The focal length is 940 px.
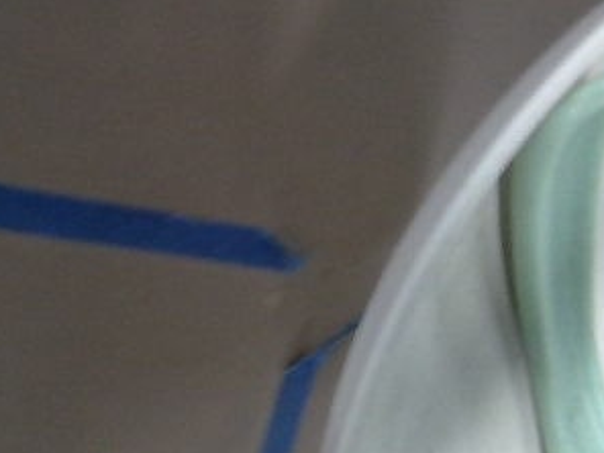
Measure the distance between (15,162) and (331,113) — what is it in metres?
0.083

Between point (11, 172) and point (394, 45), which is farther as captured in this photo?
point (394, 45)

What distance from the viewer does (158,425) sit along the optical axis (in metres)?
0.243

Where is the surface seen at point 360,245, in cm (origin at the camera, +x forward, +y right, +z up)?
(26.1, 1.6, -0.5)

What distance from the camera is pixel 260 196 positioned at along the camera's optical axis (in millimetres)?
243

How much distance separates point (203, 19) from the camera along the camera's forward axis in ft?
0.741

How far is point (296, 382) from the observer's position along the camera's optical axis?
0.260 metres

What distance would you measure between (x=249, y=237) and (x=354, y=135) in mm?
40

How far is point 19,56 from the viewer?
0.678ft

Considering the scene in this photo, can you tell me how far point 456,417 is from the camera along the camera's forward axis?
172mm

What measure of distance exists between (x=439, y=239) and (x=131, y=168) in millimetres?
98

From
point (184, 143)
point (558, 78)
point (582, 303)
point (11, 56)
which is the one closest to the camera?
point (558, 78)

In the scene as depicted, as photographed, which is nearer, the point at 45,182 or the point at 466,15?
the point at 45,182

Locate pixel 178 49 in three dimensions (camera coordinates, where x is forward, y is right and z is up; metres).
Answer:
(0.224, -0.030, 0.042)

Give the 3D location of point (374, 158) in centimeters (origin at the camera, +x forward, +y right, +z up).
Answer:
(25.8, 1.9, 1.8)

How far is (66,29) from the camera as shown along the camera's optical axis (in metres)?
0.211

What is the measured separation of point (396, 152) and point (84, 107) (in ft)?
0.291

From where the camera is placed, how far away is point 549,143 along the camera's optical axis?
164 mm

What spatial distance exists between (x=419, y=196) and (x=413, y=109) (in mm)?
25

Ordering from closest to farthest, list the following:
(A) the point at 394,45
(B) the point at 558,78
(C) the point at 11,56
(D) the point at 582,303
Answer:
(B) the point at 558,78 → (D) the point at 582,303 → (C) the point at 11,56 → (A) the point at 394,45

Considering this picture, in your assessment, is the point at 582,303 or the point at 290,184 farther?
the point at 290,184

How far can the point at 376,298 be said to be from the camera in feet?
0.514
